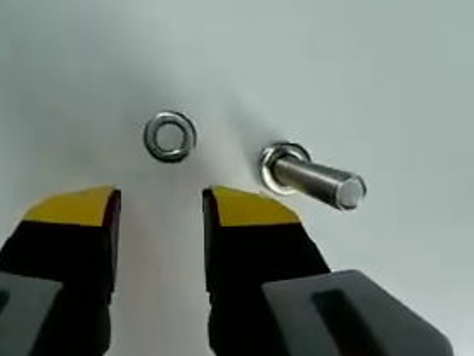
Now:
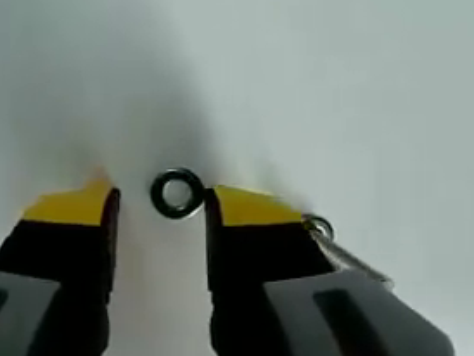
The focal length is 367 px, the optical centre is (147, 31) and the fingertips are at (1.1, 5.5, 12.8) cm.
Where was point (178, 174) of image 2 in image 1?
[172, 119]
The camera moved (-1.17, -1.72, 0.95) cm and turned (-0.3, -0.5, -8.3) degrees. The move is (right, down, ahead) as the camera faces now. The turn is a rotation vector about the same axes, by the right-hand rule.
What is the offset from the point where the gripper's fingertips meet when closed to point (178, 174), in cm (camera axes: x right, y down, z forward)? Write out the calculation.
In image 1: (172, 119)
Lens distortion: too large to triangulate
Depth ≈ 12.5 cm
Right of the camera ≈ 1.1 cm
Down from the camera ≈ 5.2 cm
Offset = (right, down, depth) - fingertips = (1.1, 5.2, 12.5) - (1.1, 5.5, 12.8) = (0.0, -0.3, -0.3) cm
Between the fingers? yes
